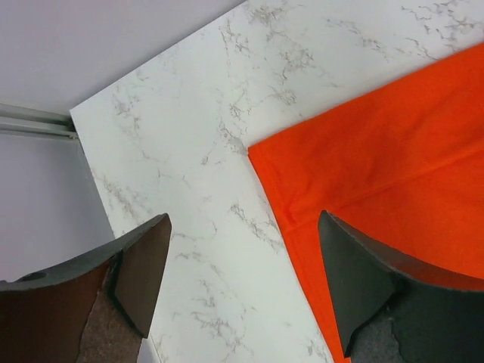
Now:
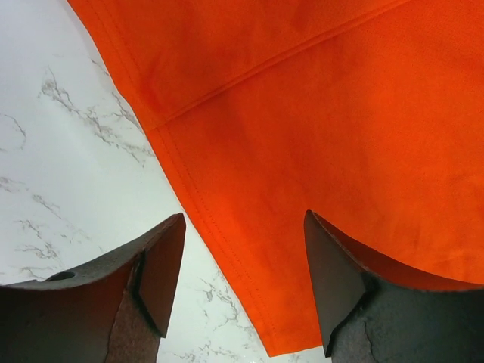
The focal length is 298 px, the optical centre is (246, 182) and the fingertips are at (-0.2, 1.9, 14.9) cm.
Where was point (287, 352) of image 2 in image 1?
out of view
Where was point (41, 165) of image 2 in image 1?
[220, 248]
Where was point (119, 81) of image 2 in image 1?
[272, 206]
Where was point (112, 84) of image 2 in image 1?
[268, 207]
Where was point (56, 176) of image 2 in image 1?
[226, 255]
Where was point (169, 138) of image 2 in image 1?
[295, 238]
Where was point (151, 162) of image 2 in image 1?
[282, 250]
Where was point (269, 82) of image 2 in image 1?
[353, 210]
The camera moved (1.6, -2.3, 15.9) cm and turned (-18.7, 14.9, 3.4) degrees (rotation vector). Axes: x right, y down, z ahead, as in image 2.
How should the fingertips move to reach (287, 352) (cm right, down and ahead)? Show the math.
Match in image 1: out of view, so can't triangulate
Depth by eye ≈ 27.2 cm
Right of the camera ≈ 3.8 cm
Down from the camera ≈ 15.7 cm
Offset = (right, down, depth) − fingertips = (3.8, 15.7, 27.2) − (-0.2, 1.9, 14.9) = (4.0, 13.8, 12.3) cm
Would the fingertips close on that exact spot? no
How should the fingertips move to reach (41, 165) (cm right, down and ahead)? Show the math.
Match in image 1: (220, 248)
Lens distortion: small
With the camera's turn undone = (220, 248) rotated by (18.7, -14.9, -3.4) degrees = (140, 154)
Disparity in x = 140 − 41 = 99 px
Pixels from centre = 140 − 246 = -106 px
Depth = (focal length × move right − pixels from centre × move ahead) / disparity = (298 × 1.6 − (-106) × 15.9) / 99 = (476.8 − (-1685.4)) / 99 = 2162.2 / 99 = 21.8 cm
Right of the camera ≈ -15.2 cm
Down from the camera ≈ -1.2 cm
Offset = (right, down, depth) − fingertips = (-15.2, -1.2, 21.8) − (-0.2, 1.9, 14.9) = (-15.0, -3.1, 6.9) cm
Would the fingertips close on that exact spot? no
